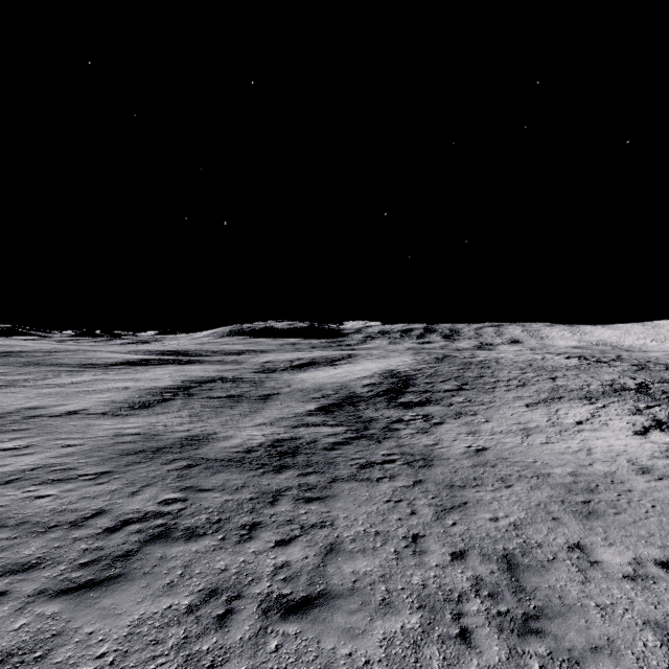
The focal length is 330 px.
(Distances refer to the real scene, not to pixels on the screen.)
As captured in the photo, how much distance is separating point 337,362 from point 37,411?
115ft

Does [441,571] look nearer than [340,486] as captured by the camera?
Yes

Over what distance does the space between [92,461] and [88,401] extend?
39.4 feet

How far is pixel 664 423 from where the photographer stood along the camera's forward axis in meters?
19.9

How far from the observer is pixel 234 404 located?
924 inches

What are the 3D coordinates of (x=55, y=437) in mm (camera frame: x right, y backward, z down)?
(-12264, -14727, 4533)

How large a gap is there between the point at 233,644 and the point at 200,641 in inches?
21.2

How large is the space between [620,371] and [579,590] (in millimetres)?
37578

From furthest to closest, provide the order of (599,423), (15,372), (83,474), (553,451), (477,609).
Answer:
(15,372)
(599,423)
(553,451)
(83,474)
(477,609)

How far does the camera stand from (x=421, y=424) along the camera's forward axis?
20.1 metres

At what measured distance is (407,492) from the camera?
436 inches

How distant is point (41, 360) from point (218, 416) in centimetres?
3840

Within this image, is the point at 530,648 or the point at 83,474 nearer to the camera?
the point at 530,648

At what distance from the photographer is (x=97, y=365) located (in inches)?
1655

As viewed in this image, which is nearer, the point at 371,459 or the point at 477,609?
the point at 477,609

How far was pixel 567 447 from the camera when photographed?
53.2ft

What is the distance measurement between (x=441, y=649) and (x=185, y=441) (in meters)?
12.7

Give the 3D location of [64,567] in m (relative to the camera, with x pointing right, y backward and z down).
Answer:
(-5.44, -6.73, 4.68)

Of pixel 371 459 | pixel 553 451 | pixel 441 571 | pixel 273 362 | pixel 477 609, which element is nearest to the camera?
pixel 477 609

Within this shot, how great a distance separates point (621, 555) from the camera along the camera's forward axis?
8.14 m

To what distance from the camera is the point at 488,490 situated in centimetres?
1158

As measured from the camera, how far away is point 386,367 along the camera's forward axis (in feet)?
135

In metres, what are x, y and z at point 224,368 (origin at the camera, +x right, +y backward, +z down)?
(-14.49, -43.94, 4.46)
